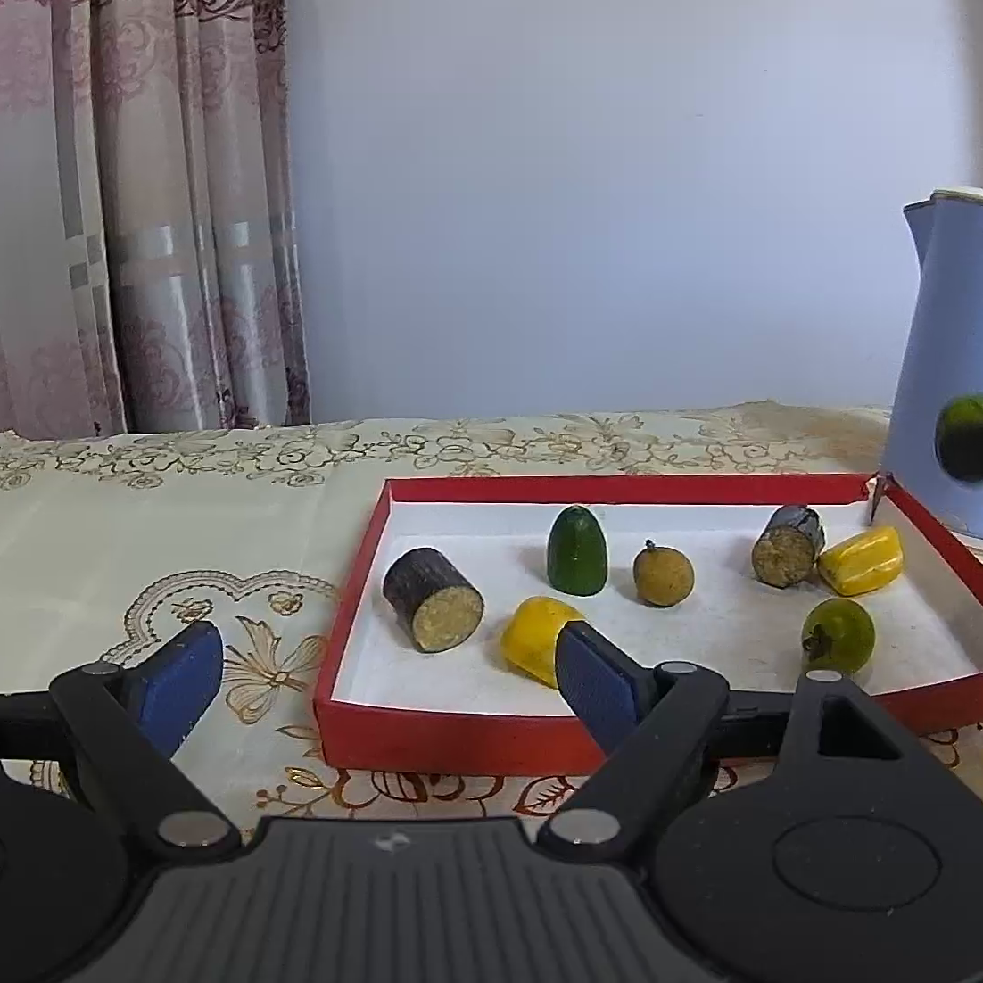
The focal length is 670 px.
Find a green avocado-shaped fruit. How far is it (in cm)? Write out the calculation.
Location: (576, 557)
Opposite edges: (577, 506), (577, 594)
Span in the image = 594 - 506 = 88 px
Real span ≈ 4.3 cm
Distance = focal length × real span / span in the image = 670 × 4.3 / 88 = 32.7 cm
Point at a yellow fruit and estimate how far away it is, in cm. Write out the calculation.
Location: (527, 641)
Opposite edges: (524, 671), (553, 599)
Span in the image = √((553 - 524)² + (671 - 599)²) = 78 px
Real span ≈ 3.1 cm
Distance = focal length × real span / span in the image = 670 × 3.1 / 78 = 26.6 cm
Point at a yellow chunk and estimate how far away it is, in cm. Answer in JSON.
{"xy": [864, 561], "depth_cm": 27.9}
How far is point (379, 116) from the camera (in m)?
1.071
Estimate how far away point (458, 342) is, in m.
1.175
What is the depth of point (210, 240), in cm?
92.6
